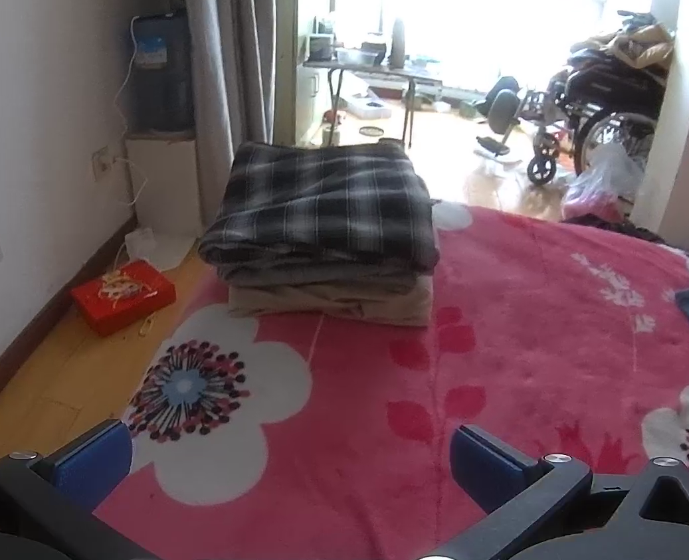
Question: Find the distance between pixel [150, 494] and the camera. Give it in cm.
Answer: 35.4 cm

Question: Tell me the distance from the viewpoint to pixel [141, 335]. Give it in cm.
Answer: 119.8 cm

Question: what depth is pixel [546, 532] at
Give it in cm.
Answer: 7.7 cm

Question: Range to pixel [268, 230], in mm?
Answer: 499 mm

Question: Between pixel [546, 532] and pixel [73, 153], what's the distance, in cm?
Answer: 139.1 cm

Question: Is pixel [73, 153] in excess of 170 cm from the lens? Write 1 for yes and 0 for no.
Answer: 0

